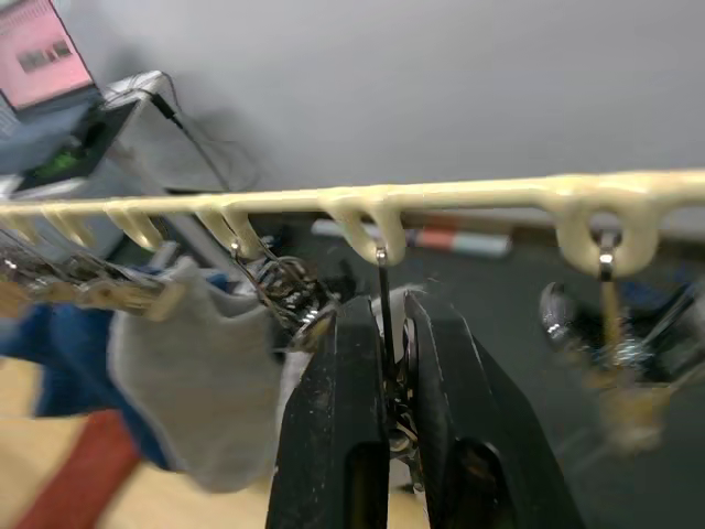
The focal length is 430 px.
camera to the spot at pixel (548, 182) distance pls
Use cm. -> approx. 7.5cm
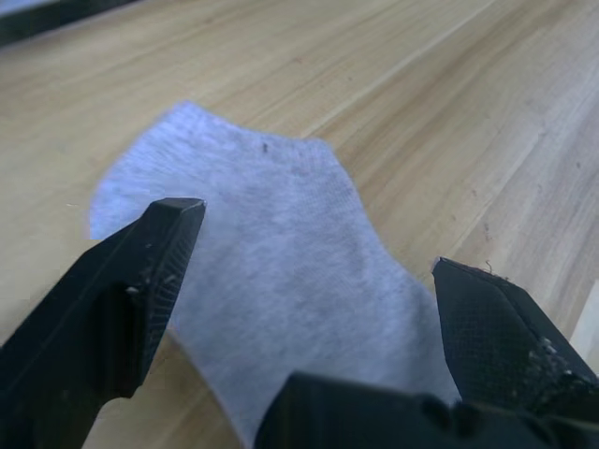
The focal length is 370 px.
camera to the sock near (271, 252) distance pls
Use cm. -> approx. 11.0cm
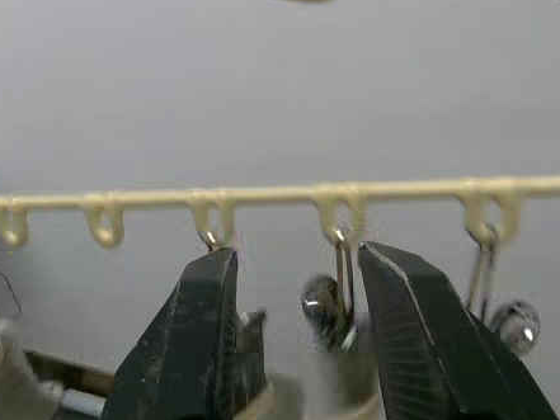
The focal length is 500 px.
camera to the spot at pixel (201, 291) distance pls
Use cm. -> approx. 8.0cm
